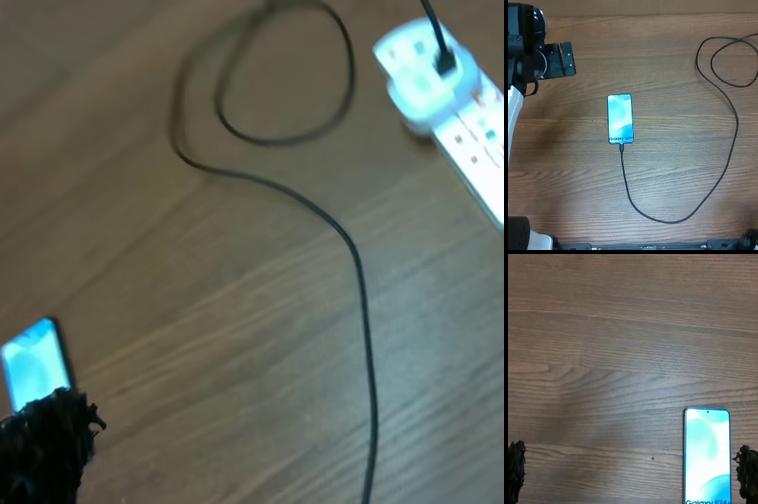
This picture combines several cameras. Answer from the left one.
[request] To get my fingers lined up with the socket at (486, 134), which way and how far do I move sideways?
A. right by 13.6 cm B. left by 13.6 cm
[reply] A
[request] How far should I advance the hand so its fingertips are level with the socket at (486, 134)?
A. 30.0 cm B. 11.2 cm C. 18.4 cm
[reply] A
